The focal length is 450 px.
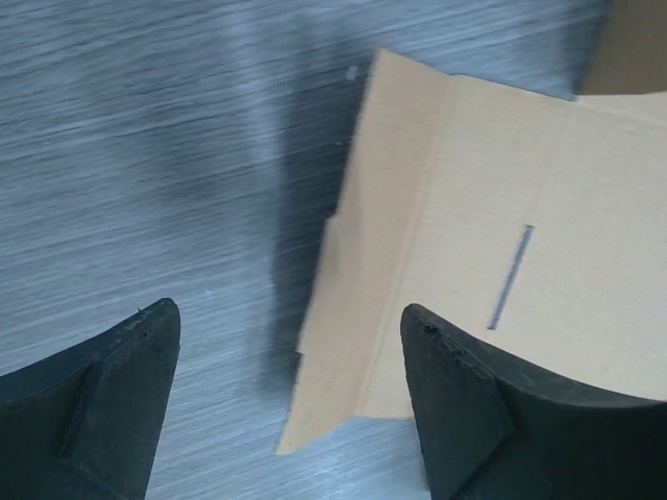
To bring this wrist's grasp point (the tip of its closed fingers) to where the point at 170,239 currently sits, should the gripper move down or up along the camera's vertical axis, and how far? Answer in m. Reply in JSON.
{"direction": "up", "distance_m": 0.023}

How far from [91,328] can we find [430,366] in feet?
0.497

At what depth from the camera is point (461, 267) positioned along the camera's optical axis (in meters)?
0.232

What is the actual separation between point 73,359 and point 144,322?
2.7 cm

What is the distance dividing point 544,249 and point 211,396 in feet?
0.613

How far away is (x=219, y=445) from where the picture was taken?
23.2 cm

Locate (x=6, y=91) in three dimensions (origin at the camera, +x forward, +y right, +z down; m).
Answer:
(0.150, -0.117, -0.057)

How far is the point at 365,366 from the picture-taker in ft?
0.770

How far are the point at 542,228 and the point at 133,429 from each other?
21.1cm

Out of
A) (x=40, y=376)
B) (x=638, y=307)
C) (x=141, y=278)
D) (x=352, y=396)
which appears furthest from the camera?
(x=638, y=307)

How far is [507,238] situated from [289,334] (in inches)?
4.70

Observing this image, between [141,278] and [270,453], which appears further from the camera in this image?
[270,453]

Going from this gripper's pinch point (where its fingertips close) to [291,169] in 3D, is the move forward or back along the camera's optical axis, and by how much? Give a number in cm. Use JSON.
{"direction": "forward", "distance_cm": 4.2}

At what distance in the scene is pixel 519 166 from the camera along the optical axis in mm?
221

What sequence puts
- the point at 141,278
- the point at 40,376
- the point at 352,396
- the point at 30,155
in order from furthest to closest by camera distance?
the point at 352,396 → the point at 141,278 → the point at 30,155 → the point at 40,376

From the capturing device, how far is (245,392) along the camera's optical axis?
0.225m

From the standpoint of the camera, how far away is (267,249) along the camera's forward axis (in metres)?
0.200

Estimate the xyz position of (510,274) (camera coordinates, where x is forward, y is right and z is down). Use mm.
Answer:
(243, 91, 13)

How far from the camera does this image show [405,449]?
27.0 centimetres

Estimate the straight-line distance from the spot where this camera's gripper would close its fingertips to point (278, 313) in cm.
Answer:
6.7

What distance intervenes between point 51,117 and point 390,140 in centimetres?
12.8

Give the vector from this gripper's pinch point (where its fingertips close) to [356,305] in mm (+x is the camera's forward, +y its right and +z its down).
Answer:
(57, 25, 6)

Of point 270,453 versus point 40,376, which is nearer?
point 40,376

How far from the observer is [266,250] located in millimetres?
200

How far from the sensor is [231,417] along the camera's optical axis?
0.747ft

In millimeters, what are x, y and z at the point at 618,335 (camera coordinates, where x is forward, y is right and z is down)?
(282, 170, 52)

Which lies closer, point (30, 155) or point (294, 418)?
point (30, 155)
